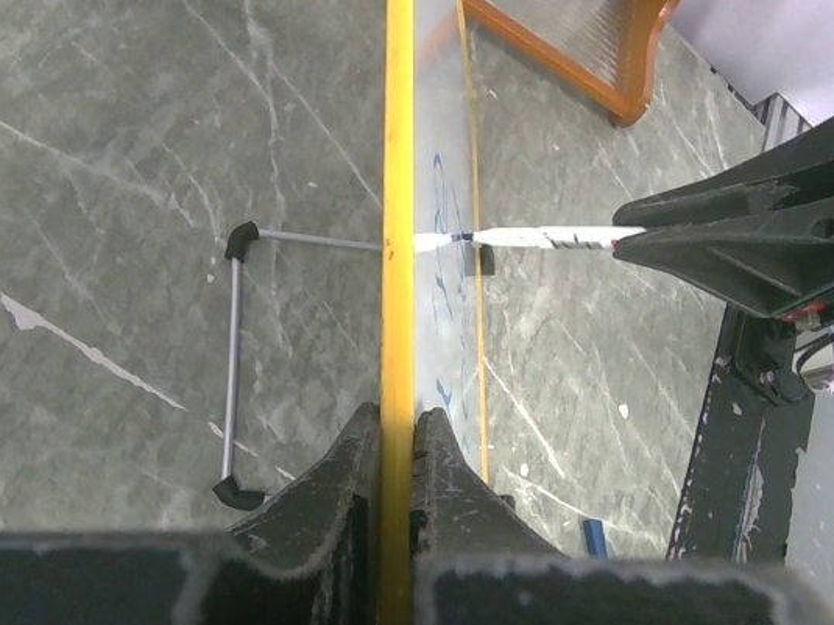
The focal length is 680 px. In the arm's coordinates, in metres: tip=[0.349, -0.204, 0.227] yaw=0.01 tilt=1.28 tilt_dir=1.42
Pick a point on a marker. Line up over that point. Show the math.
Marker: pixel (557, 236)
Where the gripper would land: (205, 510)
Gap right in the picture ~ 0.108 m
Gap up in the picture ~ 0.112 m
Picture right, in the arm's axes = (cos(yaw), sin(yaw)) = (cos(0.01), sin(0.01)) = (1.000, 0.010)
Picture up, in the arm's axes = (-sin(yaw), cos(yaw)) = (-0.010, 1.000)
Move = gap right * picture right + gap up * picture up = 0.108 * (1.000, 0.010) + 0.112 * (-0.010, 1.000) = (0.107, 0.113) m
Target = tip + move = (0.349, -0.204) + (0.107, 0.113) = (0.456, -0.091) m
Length of the move = sqrt(0.107**2 + 0.113**2) = 0.156 m
Lined up to begin with (within 0.02 m)? 0.156 >= 0.02, so no
